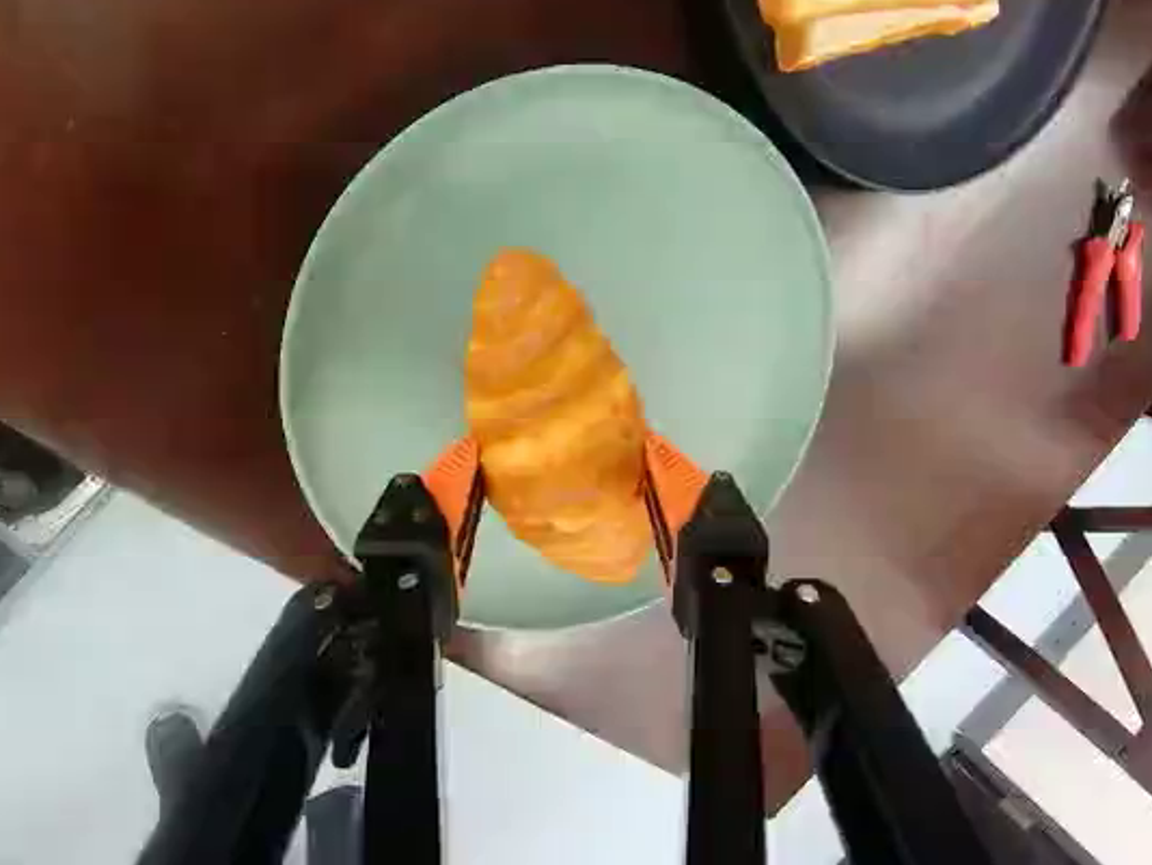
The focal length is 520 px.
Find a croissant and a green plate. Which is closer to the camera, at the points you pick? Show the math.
Croissant: at (553, 408), depth ≈ 16.5 cm
Green plate: at (674, 214), depth ≈ 22.6 cm
Compare the depths: 16.5 < 22.6
Closer to the camera: croissant
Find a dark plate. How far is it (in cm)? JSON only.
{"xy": [926, 113], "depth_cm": 25.7}
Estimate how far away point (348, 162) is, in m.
0.189
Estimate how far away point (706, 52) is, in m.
0.219
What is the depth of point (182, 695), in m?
1.022
